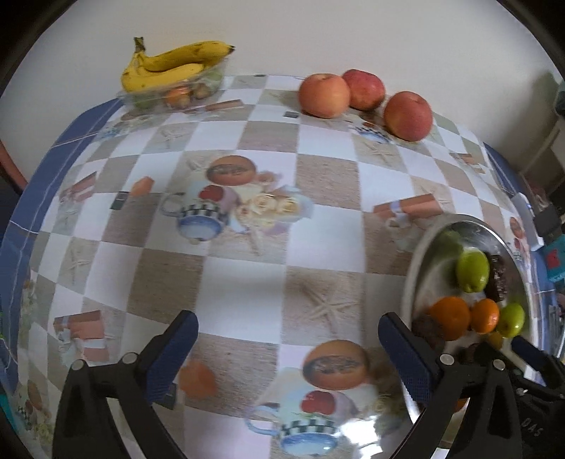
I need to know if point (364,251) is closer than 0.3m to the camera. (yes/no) yes
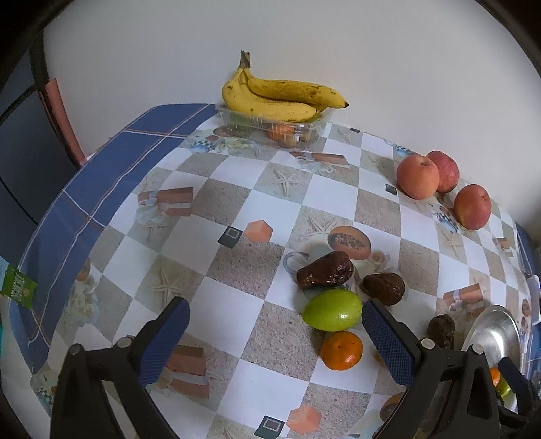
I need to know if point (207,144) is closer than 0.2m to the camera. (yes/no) no
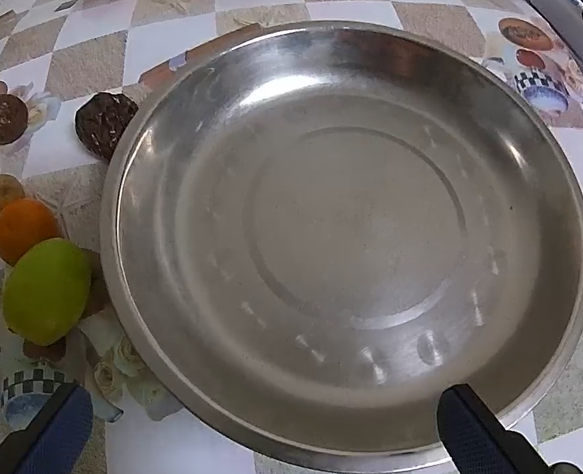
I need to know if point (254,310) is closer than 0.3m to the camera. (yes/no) yes
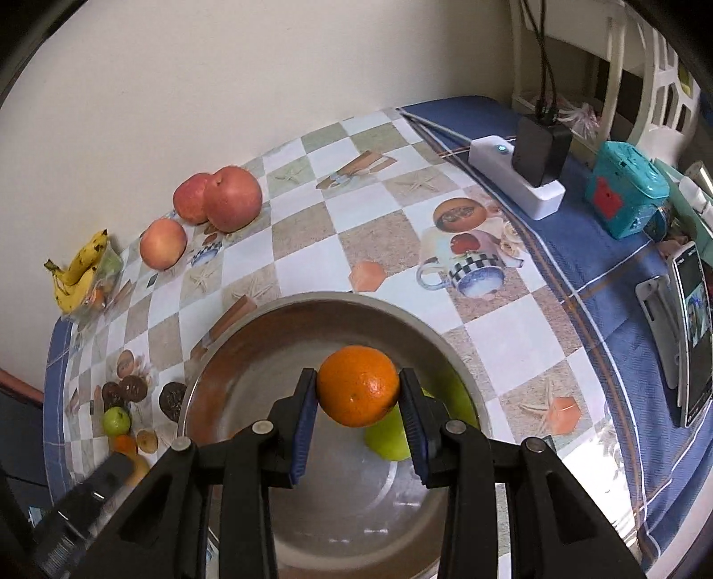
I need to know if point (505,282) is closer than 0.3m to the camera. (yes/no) yes
